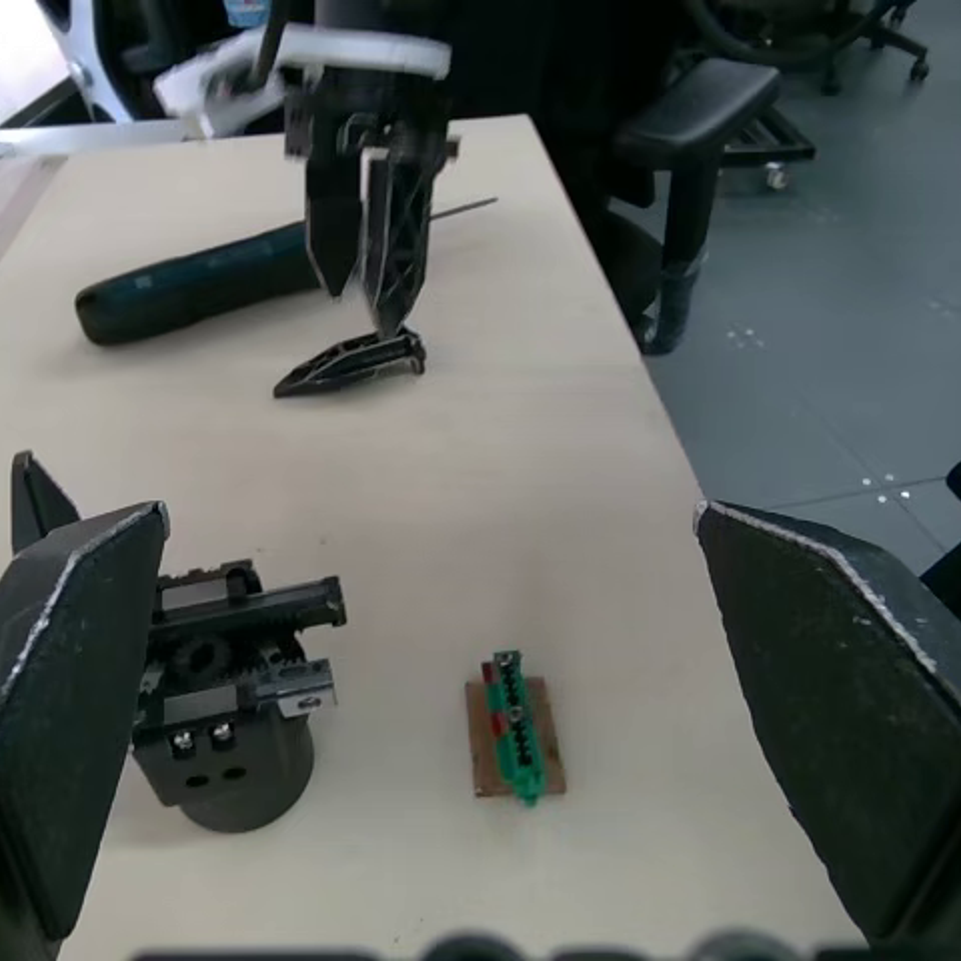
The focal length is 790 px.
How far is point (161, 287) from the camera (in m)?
0.424
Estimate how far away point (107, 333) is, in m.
0.428
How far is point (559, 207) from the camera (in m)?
0.528
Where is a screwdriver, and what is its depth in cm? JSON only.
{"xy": [203, 287], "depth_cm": 43.0}
